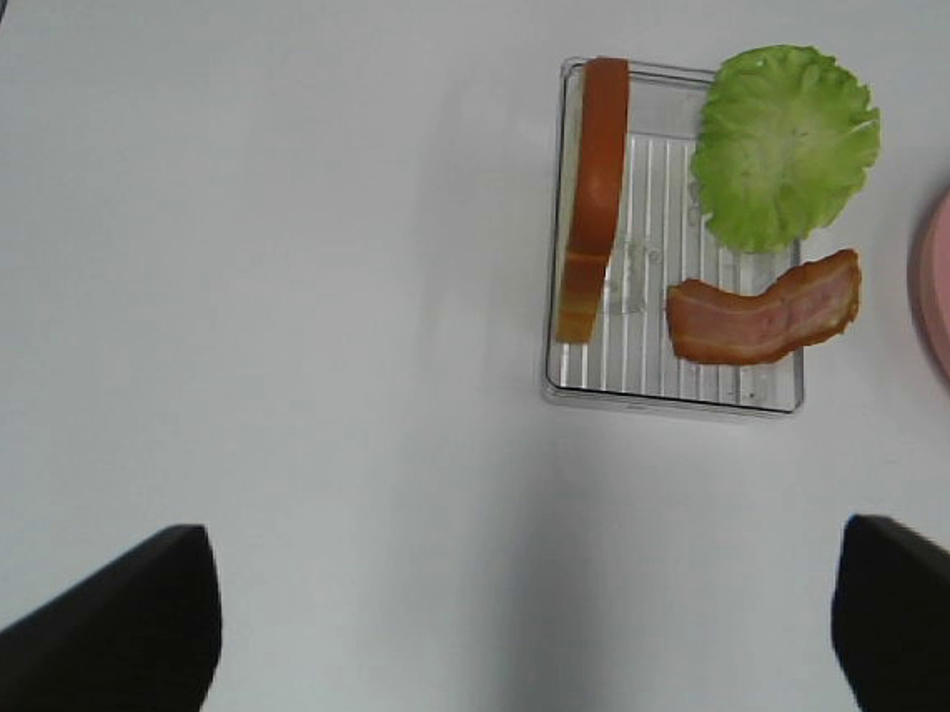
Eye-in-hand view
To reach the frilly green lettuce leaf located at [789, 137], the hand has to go right.
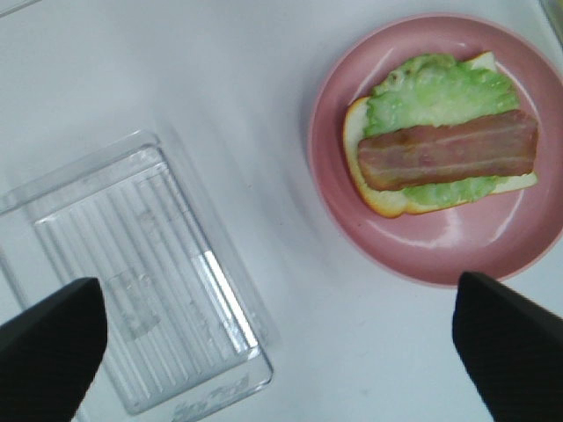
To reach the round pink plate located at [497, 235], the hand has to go right.
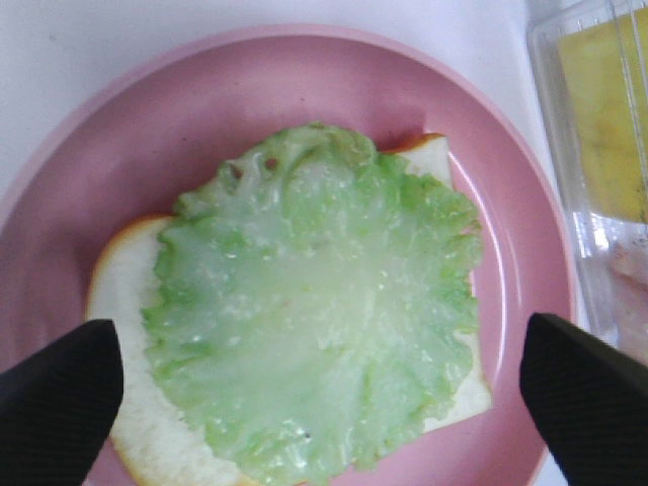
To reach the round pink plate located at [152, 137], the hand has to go left.
